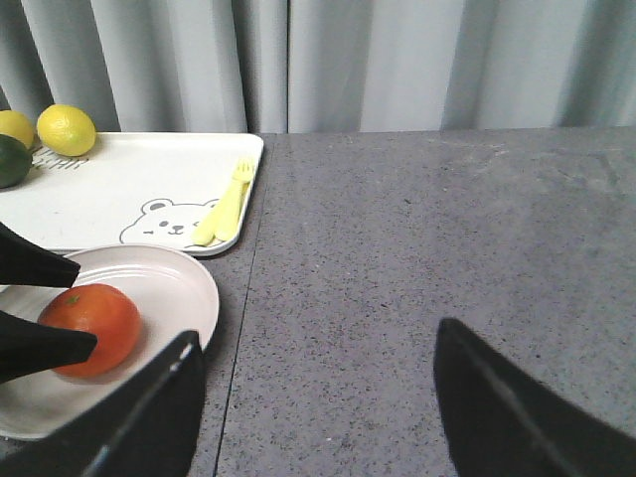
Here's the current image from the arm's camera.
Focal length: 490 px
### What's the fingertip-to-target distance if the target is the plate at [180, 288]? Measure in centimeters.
35.2 cm

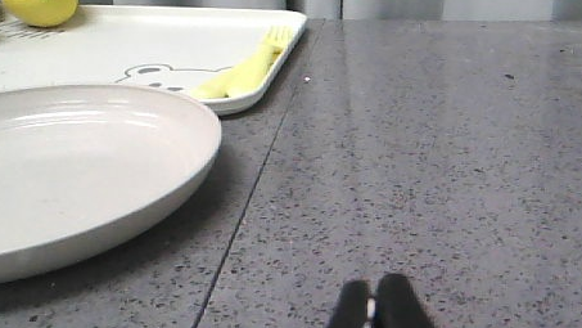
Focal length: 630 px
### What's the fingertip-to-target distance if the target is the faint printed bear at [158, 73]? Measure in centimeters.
43.6 cm

